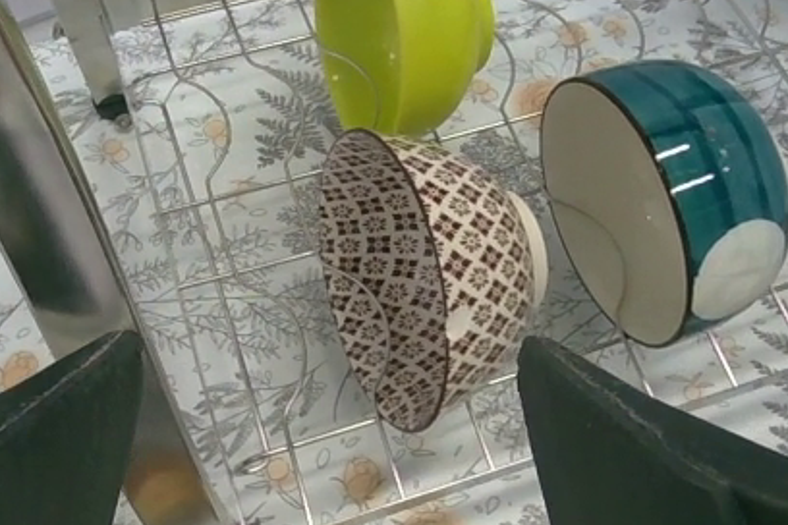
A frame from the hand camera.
Which way to the yellow-green bowl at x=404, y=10 from the tool tip, left or right?
Options: right | left
Answer: right
How far ahead of your fingertips is the yellow-green bowl, counting only the way the gripper faces?
Options: 18.0 cm | 8.7 cm | 4.2 cm
Answer: 18.0 cm
